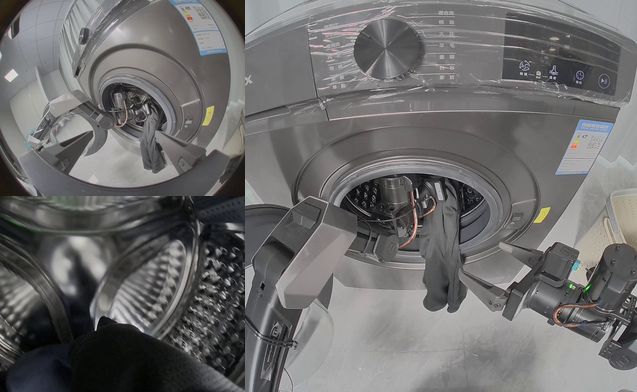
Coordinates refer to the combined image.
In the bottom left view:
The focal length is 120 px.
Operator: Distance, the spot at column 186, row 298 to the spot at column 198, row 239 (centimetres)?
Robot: 14 cm
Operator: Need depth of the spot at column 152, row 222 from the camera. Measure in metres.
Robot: 0.17 m
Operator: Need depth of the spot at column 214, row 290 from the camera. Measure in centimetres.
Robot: 21 cm
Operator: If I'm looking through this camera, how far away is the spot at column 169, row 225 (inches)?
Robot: 7 in
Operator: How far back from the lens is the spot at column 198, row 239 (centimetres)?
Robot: 22 cm
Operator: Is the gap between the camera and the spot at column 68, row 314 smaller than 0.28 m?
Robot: Yes
